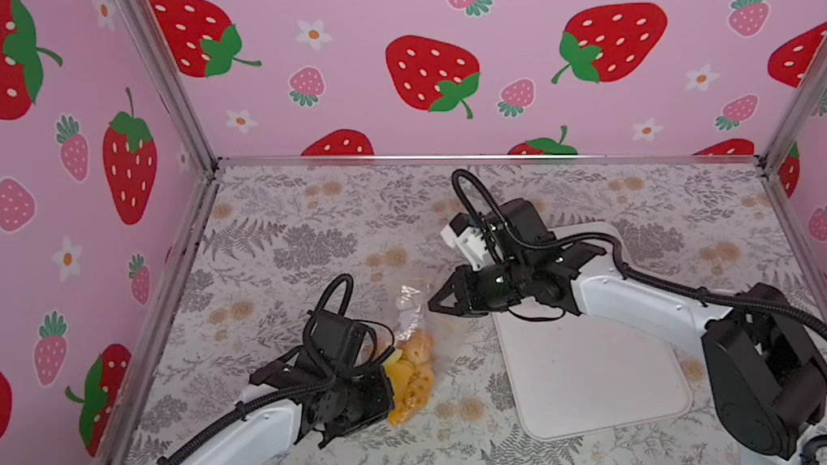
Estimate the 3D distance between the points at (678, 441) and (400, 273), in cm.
51.7
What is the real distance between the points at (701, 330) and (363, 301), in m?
0.62
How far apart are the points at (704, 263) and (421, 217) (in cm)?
53.2
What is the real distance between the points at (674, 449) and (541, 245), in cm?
39.3
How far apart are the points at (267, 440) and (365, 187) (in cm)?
69.1
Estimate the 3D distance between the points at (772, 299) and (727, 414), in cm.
11.2
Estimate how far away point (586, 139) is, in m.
1.25
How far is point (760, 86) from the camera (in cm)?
114.1
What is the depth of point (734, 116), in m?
1.20
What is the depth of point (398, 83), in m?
1.14
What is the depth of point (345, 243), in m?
1.10
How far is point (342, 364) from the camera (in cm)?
71.0
